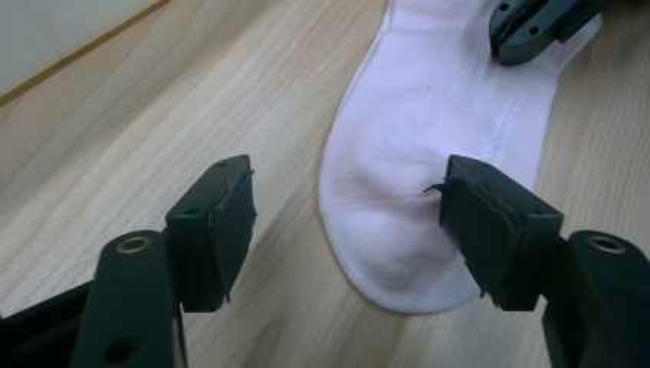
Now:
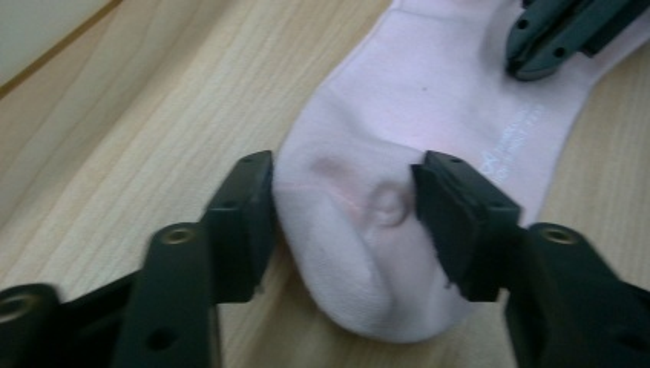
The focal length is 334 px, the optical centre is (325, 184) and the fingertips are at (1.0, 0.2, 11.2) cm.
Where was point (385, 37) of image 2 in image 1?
[385, 53]
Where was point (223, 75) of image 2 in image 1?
[252, 67]
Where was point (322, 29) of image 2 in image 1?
[339, 38]
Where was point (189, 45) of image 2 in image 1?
[224, 40]
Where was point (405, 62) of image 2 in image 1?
[409, 68]
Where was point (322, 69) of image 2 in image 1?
[337, 70]
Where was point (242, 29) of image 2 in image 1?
[271, 32]
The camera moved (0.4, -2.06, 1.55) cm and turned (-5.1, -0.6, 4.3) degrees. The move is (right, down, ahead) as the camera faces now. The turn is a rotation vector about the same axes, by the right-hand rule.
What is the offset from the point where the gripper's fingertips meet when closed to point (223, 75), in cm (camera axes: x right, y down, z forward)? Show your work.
Match in image 1: (252, 67)
Lens distortion: small
With the camera's turn undone = (252, 67) rotated by (5.1, 0.6, -4.3) degrees = (243, 39)
Shift in y = 39 - 75 = -36 px
Pixels from centre = 39 - 184 = -145 px
Depth = (focal length * move down - pixels from centre * move ahead) / shift = (334 * (-2.06) - (-145) * 1.55) / (-36) = (-688.04 - (-224.75)) / (-36) = -463.29 / (-36) = 12.9 cm
Right of the camera = (x - centre x) * depth / focal length = (223 - 325) * 12.9 / 334 = -3.9 cm
Down from the camera = (y - centre y) * depth / focal length = (75 - 184) * 12.9 / 334 = -4.2 cm
Offset = (right, down, depth) - fingertips = (-3.9, -4.2, 12.9) - (1.0, 0.2, 11.2) = (-4.9, -4.4, 1.7) cm
Between the fingers? no
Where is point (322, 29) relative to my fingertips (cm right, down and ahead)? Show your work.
Match in image 1: (339, 38)
Lens distortion: small
With the camera's turn undone = (339, 38) rotated by (5.1, 0.6, -4.3) degrees = (331, 0)
Shift in y = 0 - 29 = -29 px
Pixels from centre = 0 - 184 = -184 px
Depth = (focal length * move down - pixels from centre * move ahead) / shift = (334 * (-2.06) - (-184) * 1.55) / (-29) = (-688.04 - (-285.2)) / (-29) = -402.84 / (-29) = 13.9 cm
Right of the camera = (x - centre x) * depth / focal length = (322 - 325) * 13.9 / 334 = -0.1 cm
Down from the camera = (y - centre y) * depth / focal length = (29 - 184) * 13.9 / 334 = -6.5 cm
Offset = (right, down, depth) - fingertips = (-0.1, -6.5, 13.9) - (1.0, 0.2, 11.2) = (-1.1, -6.7, 2.7) cm
Between the fingers? no
